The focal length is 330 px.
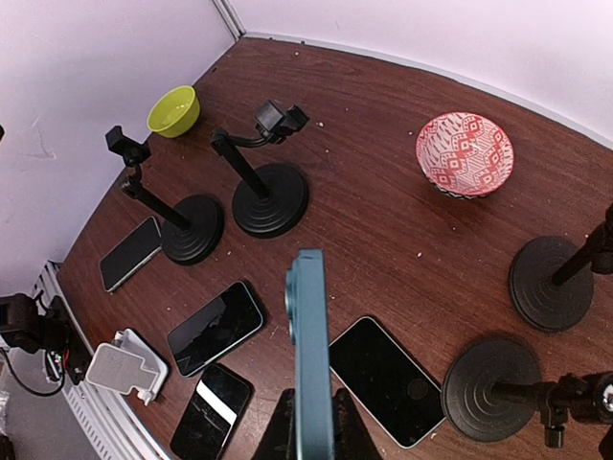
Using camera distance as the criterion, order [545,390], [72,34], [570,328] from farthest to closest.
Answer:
[72,34] → [570,328] → [545,390]

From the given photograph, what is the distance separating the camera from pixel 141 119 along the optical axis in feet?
2.13

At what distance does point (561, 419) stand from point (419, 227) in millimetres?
271

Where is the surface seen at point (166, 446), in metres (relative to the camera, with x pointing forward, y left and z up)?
(0.351, 0.202, -0.304)

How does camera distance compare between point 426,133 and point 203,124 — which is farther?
point 203,124

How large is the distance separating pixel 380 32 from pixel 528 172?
34.5 cm

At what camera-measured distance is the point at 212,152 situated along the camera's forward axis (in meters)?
0.54

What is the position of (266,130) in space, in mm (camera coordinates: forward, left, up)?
(289, 41, 89)

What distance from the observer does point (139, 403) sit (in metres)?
0.39

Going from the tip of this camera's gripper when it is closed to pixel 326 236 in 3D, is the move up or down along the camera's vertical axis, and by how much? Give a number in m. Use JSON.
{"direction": "up", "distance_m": 0.044}

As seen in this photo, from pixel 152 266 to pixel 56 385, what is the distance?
345mm

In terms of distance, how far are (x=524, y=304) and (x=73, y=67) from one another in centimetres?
81.8

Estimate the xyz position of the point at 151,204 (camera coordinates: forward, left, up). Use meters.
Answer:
(0.388, 0.207, 0.030)

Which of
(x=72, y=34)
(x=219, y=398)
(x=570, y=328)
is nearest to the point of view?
(x=570, y=328)

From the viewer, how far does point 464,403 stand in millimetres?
266

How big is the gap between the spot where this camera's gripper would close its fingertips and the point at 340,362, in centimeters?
26.2

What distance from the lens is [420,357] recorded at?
319 mm

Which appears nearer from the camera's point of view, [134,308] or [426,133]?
[426,133]

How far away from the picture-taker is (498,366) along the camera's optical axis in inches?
10.67

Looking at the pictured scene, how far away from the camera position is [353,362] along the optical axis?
331 mm

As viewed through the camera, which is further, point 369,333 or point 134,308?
point 134,308

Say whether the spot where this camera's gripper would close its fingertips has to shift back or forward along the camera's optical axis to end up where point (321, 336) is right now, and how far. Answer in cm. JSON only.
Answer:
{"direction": "back", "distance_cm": 1.7}

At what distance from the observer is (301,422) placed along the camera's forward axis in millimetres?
63

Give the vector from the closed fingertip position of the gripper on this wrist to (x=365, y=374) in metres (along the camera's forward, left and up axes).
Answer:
(0.231, -0.057, -0.103)

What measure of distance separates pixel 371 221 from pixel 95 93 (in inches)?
23.67

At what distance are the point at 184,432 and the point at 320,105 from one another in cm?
52.5

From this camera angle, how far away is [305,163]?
1.525 ft
